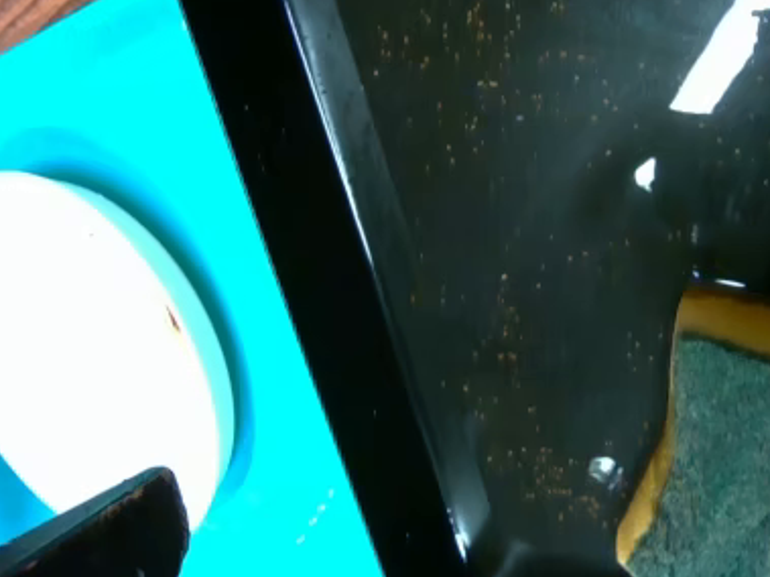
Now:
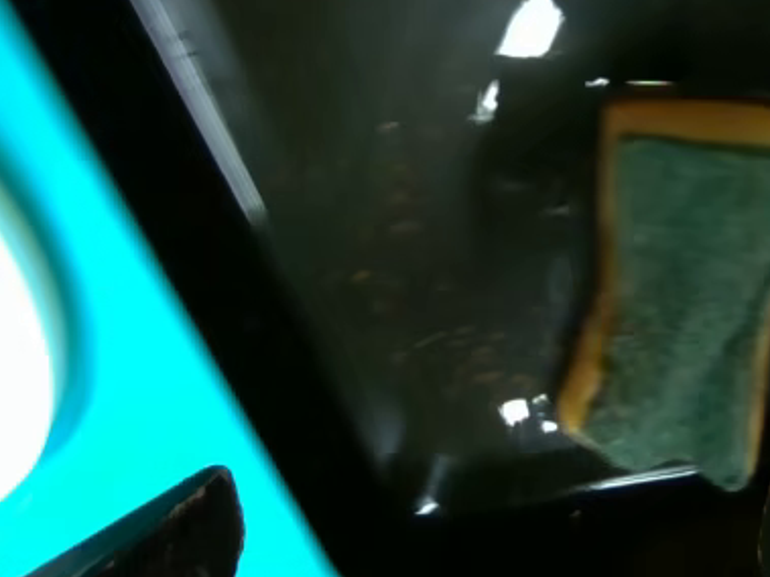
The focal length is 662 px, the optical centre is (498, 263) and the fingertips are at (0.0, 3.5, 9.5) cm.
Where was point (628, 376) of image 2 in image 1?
[673, 527]
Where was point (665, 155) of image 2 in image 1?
[717, 356]
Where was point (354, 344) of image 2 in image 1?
[454, 439]
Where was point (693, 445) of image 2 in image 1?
out of view
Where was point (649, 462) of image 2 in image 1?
out of view
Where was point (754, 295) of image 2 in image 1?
out of view
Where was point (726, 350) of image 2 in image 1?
[761, 525]
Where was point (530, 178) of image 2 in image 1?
[617, 337]
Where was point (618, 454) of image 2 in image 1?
out of view
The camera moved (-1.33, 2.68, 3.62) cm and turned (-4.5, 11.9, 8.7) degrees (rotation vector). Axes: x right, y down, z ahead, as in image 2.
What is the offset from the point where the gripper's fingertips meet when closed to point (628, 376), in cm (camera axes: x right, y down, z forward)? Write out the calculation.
In image 1: (673, 527)
Lens distortion: small
With the camera's turn undone = (673, 527) rotated by (4.5, -11.9, -8.7) degrees = (561, 443)
Disparity in x = 561 - 628 = -67 px
Pixels from centre = 561 - 498 = 63 px
Depth = (focal length * move right - pixels from centre * move ahead) / disparity = (662 * (-1.33) - 63 * 3.62) / (-67) = (-880.46 - 228.06) / (-67) = -1108.52 / (-67) = 16.5 cm
Right of the camera = (x - centre x) * depth / focal length = (628 - 498) * 16.5 / 662 = 3.2 cm
Down from the camera = (y - centre y) * depth / focal length = (376 - 263) * 16.5 / 662 = 2.8 cm
Offset = (right, down, depth) - fingertips = (3.2, 2.8, 16.5) - (0.0, 3.5, 9.5) = (3.2, -0.7, 7.0) cm
Between the fingers? no
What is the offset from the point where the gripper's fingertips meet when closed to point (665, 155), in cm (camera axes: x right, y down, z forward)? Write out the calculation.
In image 1: (717, 356)
Lens distortion: small
With the camera's turn undone = (717, 356) rotated by (4.5, -11.9, -8.7) degrees = (579, 278)
Disparity in y = 278 - 155 = 123 px
Pixels from centre = 278 - 263 = 15 px
Depth = (focal length * move down - pixels from centre * move ahead) / disparity = (662 * 2.68 - 15 * 3.62) / 123 = (1774.16 - 54.3) / 123 = 1719.86 / 123 = 14.0 cm
Right of the camera = (x - centre x) * depth / focal length = (665 - 498) * 14.0 / 662 = 3.5 cm
Down from the camera = (y - centre y) * depth / focal length = (155 - 263) * 14.0 / 662 = -2.3 cm
Offset = (right, down, depth) - fingertips = (3.5, -2.3, 14.0) - (0.0, 3.5, 9.5) = (3.5, -5.8, 4.5) cm
Between the fingers? no
